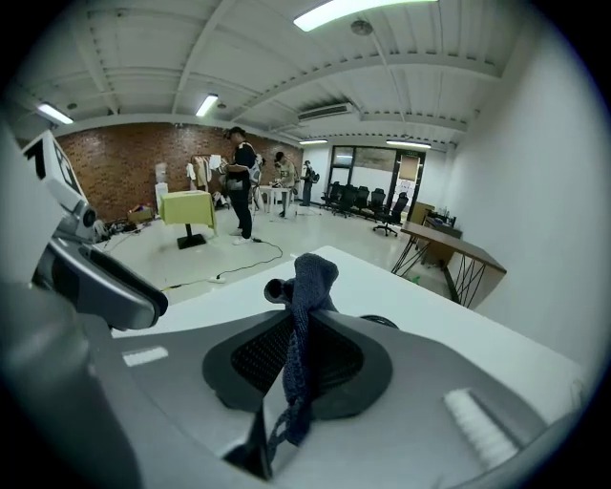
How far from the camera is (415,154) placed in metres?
3.419

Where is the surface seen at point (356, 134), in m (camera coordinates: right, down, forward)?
(1.771, -3.546, 4.028)

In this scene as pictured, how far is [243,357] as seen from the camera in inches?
2.65

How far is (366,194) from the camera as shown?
4595mm

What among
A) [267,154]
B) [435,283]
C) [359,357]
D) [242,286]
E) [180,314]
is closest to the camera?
[359,357]

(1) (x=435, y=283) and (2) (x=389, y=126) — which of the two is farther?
(2) (x=389, y=126)

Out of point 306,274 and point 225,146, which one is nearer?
point 306,274

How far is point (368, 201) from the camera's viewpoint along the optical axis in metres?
4.773

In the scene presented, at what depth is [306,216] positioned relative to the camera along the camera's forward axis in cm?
392.8

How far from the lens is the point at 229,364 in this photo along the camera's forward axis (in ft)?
0.194

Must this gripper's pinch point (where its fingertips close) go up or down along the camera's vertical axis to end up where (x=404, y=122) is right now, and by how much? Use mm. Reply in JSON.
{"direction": "up", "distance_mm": 2644}

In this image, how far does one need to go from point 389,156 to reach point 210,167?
17.593 ft

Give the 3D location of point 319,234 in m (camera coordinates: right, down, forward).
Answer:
(0.313, -0.125, 2.808)

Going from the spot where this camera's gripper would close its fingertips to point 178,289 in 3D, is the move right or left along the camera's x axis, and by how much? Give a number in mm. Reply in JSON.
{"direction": "left", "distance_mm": 1175}

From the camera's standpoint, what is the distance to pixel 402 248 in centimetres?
257.1

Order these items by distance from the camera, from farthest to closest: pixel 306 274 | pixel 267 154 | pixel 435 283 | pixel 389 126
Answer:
1. pixel 267 154
2. pixel 389 126
3. pixel 435 283
4. pixel 306 274

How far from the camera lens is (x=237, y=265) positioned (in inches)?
61.51

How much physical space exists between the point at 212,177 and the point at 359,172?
474.3 cm

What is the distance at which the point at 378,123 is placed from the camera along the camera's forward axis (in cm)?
298.7

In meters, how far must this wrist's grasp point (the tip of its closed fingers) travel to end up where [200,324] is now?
0.187

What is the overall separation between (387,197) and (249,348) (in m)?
5.421

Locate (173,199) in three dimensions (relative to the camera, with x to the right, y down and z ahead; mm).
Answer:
(-1481, -476, 1293)

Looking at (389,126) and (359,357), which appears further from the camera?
(389,126)

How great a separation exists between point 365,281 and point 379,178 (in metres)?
5.207

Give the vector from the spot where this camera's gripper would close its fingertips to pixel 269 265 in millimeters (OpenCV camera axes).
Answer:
(-387, 231, 1561)

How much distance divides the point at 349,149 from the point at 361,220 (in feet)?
8.903

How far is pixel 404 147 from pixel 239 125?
5.121 metres
